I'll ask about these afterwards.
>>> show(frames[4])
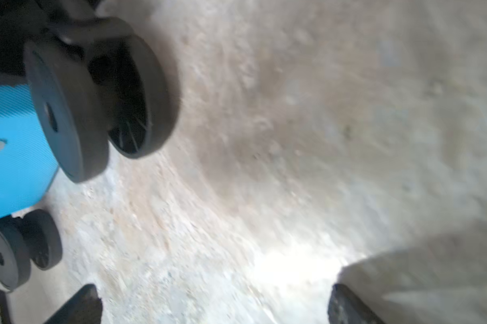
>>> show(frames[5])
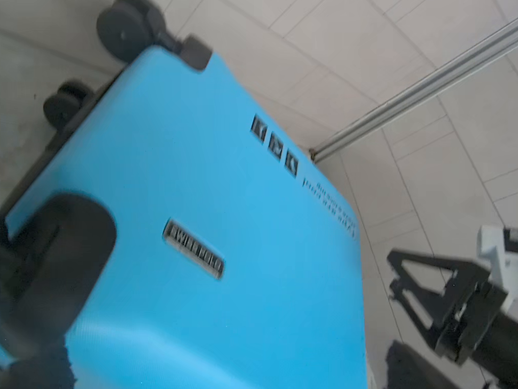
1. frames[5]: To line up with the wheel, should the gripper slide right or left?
left
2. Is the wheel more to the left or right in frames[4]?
left
